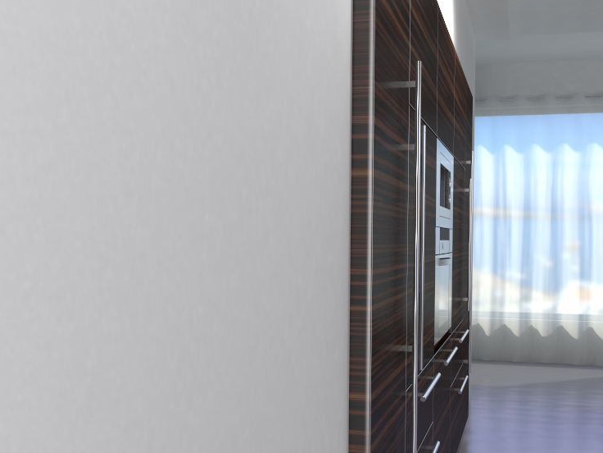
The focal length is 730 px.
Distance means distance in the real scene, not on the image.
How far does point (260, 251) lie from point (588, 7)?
16.5 ft

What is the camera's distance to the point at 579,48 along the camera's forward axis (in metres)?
7.75

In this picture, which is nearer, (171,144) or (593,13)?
(171,144)

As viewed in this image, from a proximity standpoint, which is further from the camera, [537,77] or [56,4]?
[537,77]

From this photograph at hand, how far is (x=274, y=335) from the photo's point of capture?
1385 millimetres

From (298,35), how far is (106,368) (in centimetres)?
91

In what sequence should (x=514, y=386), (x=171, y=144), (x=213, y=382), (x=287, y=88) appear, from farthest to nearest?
(x=514, y=386), (x=287, y=88), (x=213, y=382), (x=171, y=144)

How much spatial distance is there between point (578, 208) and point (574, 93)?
132 cm

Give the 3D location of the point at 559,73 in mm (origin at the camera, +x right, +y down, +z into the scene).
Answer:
(2989, -1774, 8344)

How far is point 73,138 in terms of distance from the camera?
2.57 ft

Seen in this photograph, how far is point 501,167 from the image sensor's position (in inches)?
333

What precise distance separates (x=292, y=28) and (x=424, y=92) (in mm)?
1517

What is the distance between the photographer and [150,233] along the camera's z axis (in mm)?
936

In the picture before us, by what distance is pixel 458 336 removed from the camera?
447 centimetres

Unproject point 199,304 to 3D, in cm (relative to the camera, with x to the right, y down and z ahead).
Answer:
(-15, 11, 107)

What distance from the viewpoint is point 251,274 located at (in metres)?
1.27

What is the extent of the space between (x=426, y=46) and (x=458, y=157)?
1.50 m

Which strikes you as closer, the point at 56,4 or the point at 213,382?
the point at 56,4

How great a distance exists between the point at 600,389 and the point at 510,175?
2.75m

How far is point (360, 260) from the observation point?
1960 mm

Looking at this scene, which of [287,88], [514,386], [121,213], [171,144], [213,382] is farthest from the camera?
[514,386]

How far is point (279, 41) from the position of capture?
1.41m

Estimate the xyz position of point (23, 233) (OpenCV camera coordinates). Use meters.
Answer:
(-0.26, 0.01, 0.71)
